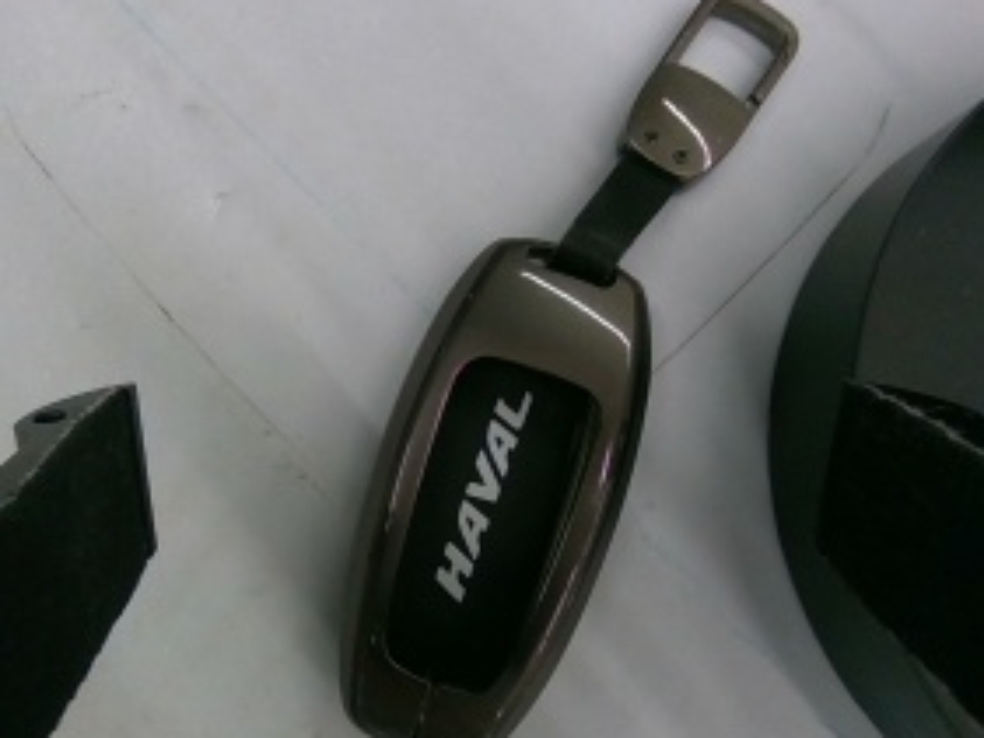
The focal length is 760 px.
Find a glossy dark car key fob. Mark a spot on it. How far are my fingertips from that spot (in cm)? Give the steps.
Where the fingertips would meet: pixel (461, 432), depth ~ 11.2 cm
Glossy dark car key fob: pixel (513, 431), depth ~ 13.0 cm
Ahead = object depth - fingertip depth = 13.0 - 11.2 = 1.8 cm
Right of the fingertips ~ 1.0 cm
Down from the fingertips ~ 0.1 cm
Distance = sqrt(ahead**2 + right**2 + down**2) = sqrt(1.8**2 + 1.0**2 + 0.1**2) = 2.1 cm
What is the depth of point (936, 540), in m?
0.08
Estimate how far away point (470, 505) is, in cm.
12.9
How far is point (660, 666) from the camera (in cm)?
13.6
